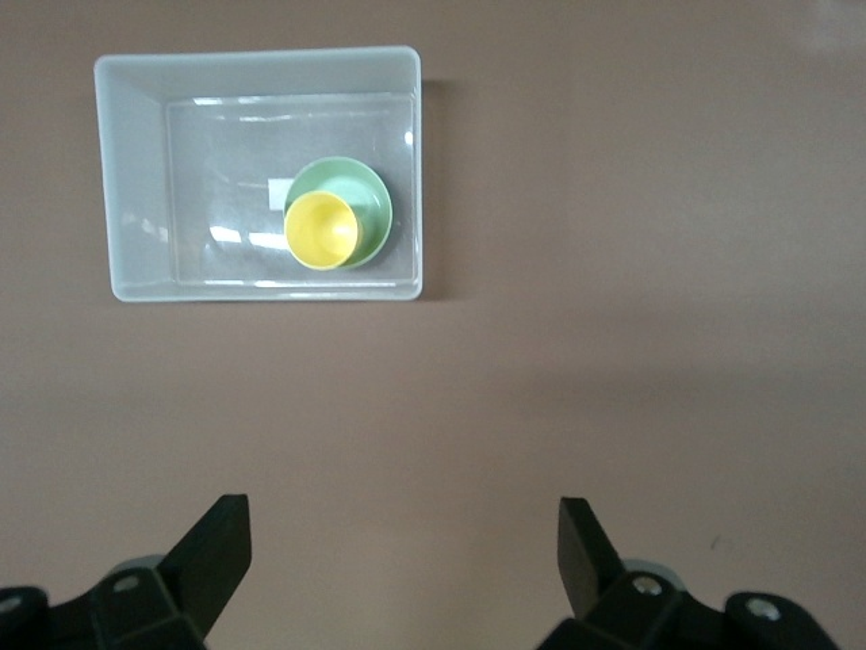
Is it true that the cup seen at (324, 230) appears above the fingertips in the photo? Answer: yes
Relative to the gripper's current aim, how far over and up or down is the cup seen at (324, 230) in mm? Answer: left: 110; up: 133
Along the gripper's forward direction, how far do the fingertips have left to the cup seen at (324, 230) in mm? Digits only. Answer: 400
